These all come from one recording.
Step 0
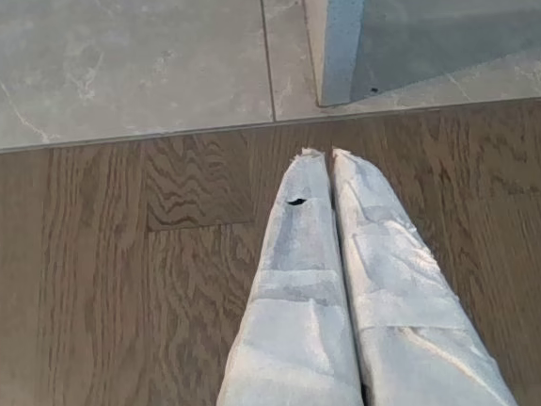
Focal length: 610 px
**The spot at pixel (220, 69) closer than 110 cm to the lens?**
yes

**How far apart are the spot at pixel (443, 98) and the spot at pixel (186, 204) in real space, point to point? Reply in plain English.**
The actual distance between the spot at pixel (443, 98) and the spot at pixel (186, 204) is close to 36.9 cm.

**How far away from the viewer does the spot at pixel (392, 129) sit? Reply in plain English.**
Measured from the camera, the spot at pixel (392, 129) is 80.2 cm away.

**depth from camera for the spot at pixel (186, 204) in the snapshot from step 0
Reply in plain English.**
The range from the camera to the spot at pixel (186, 204) in the snapshot from step 0 is 76.9 cm.

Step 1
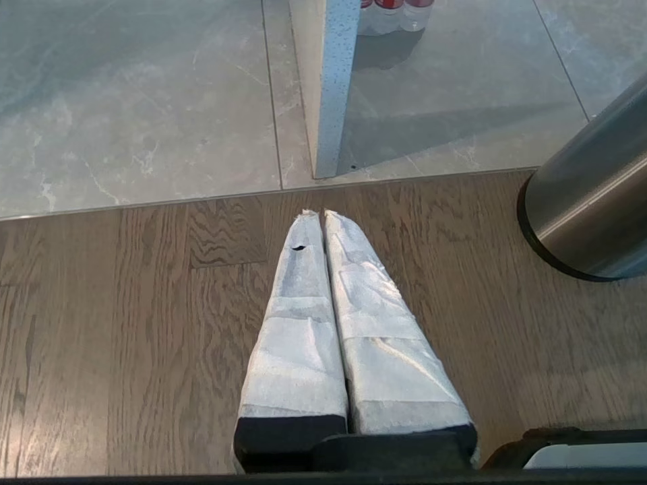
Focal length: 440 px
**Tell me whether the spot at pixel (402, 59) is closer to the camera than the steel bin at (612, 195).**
no

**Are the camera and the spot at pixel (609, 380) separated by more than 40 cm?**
yes

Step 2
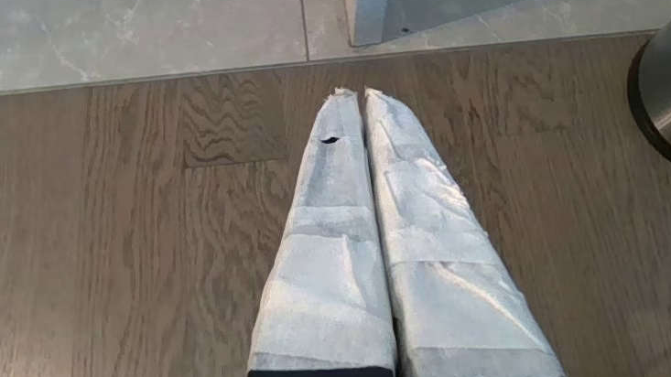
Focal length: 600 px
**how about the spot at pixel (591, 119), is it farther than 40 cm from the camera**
yes

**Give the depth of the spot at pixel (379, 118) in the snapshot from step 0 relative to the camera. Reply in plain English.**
The range from the camera to the spot at pixel (379, 118) in the snapshot from step 0 is 81.1 cm.

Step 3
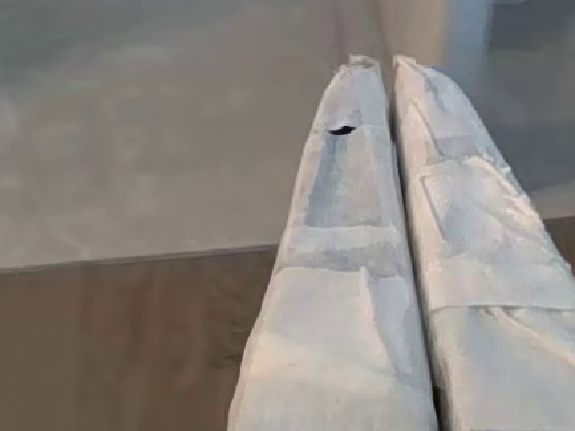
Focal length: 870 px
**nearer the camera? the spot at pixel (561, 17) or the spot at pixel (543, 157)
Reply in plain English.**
In this photo, of the spot at pixel (561, 17) and the spot at pixel (543, 157), the one closer to the camera is the spot at pixel (543, 157).

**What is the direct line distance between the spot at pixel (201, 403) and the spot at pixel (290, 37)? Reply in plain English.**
The vector from the spot at pixel (201, 403) to the spot at pixel (290, 37) has a length of 52.4 cm.

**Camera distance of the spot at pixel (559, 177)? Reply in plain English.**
Seen from the camera, the spot at pixel (559, 177) lies at a depth of 96.9 cm.

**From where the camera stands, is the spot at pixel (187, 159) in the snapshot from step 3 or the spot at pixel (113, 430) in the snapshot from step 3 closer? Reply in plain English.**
From the camera's viewpoint, the closer of the spot at pixel (187, 159) in the snapshot from step 3 and the spot at pixel (113, 430) in the snapshot from step 3 is the spot at pixel (113, 430) in the snapshot from step 3.

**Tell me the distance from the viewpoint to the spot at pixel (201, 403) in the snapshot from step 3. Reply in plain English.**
The distance between the lens and the spot at pixel (201, 403) in the snapshot from step 3 is 82.6 cm.

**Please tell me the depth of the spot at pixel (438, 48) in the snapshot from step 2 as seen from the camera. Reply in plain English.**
The distance from the camera to the spot at pixel (438, 48) in the snapshot from step 2 comes out to 80.8 cm.

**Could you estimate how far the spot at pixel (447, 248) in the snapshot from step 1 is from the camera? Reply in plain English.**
The spot at pixel (447, 248) in the snapshot from step 1 appears at a camera distance of 78.2 cm.

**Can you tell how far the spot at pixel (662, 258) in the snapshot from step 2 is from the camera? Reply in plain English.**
The range from the camera to the spot at pixel (662, 258) in the snapshot from step 2 is 72.5 cm.

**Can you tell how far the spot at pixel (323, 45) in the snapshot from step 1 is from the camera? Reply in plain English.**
The z-distance from the camera to the spot at pixel (323, 45) in the snapshot from step 1 is 54.0 cm.

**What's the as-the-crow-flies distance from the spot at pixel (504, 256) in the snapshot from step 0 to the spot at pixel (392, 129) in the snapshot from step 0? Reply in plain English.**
The distance from the spot at pixel (504, 256) in the snapshot from step 0 to the spot at pixel (392, 129) in the snapshot from step 0 is 21.3 cm.

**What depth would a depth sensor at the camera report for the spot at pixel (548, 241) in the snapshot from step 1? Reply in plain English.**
The image puts the spot at pixel (548, 241) in the snapshot from step 1 at a depth of 75.5 cm.

